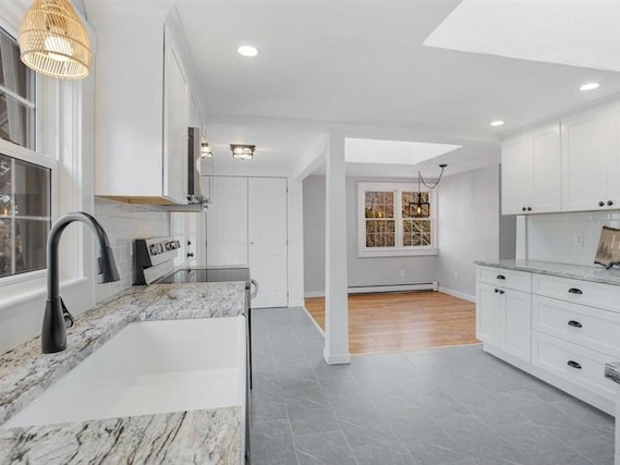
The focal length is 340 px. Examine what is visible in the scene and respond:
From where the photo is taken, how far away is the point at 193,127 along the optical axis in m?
2.10

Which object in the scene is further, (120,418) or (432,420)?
(432,420)

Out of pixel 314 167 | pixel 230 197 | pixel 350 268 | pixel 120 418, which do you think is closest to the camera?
pixel 120 418

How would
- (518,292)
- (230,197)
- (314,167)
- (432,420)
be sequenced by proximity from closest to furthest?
(432,420)
(518,292)
(314,167)
(230,197)

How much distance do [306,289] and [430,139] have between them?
11.8 ft

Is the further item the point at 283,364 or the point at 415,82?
the point at 283,364

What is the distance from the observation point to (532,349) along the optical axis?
2737 mm

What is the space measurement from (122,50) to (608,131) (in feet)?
10.7

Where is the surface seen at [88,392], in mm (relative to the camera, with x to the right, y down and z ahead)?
(-638, 462, 980)

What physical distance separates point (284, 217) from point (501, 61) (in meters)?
3.83

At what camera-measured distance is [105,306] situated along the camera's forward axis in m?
1.43

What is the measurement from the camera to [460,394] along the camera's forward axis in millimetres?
2503

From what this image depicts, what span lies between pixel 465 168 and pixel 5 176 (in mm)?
5668

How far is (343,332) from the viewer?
3.13 m

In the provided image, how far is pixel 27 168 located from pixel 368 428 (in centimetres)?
218

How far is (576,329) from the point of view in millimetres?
2396

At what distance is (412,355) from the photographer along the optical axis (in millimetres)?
3269

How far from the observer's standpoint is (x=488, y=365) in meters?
3.02

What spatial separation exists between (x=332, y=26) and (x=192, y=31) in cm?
71

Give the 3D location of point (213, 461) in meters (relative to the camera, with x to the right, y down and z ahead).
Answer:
(-0.13, 0.31, 0.47)

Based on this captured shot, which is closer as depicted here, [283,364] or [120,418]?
[120,418]

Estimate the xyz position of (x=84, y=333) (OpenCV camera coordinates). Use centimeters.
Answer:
(-70, 31, 105)

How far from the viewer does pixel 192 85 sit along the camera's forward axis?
7.28ft
